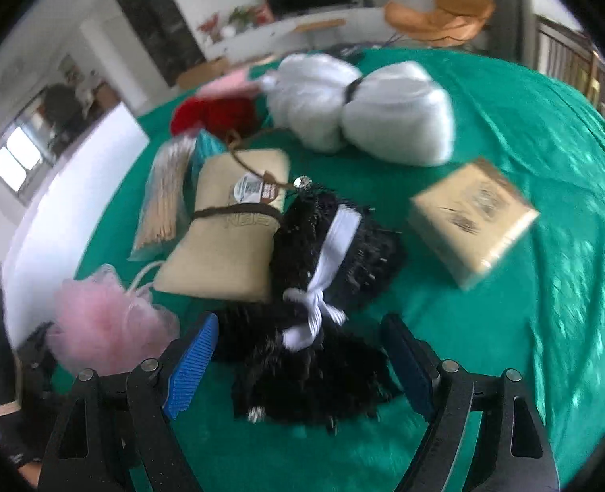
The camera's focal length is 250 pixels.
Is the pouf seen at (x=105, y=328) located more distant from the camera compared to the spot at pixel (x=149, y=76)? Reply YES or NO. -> NO.
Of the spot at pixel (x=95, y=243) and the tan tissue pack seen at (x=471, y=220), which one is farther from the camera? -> The spot at pixel (x=95, y=243).
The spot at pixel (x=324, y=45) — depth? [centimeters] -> 189.3 cm.
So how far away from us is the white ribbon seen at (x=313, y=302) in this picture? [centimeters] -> 10.1 cm.
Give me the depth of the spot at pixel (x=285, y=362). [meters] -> 0.095 m.
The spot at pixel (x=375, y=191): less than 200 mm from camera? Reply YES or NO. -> YES.
